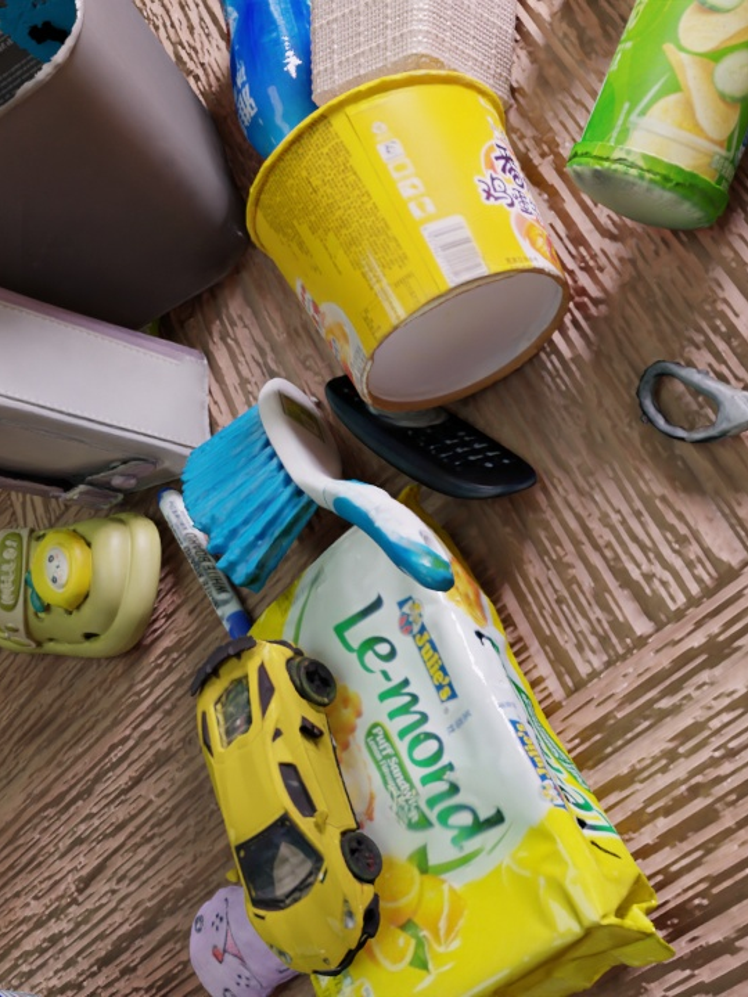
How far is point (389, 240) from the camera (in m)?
0.55
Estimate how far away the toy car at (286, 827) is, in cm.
57.2
